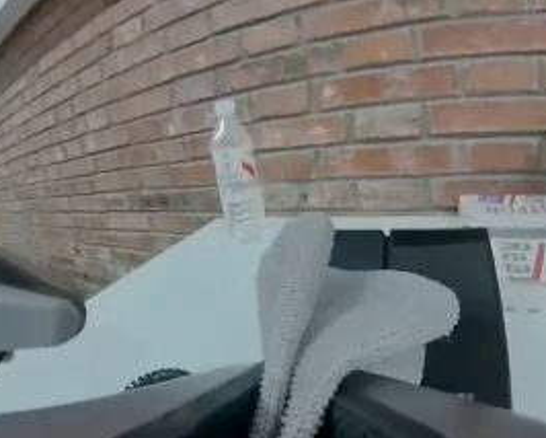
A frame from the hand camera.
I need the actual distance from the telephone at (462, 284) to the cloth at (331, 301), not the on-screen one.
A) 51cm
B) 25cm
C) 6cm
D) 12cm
D
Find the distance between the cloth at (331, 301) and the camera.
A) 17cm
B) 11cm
B
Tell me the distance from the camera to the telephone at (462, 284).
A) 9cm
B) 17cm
B
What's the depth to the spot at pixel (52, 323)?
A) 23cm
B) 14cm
B
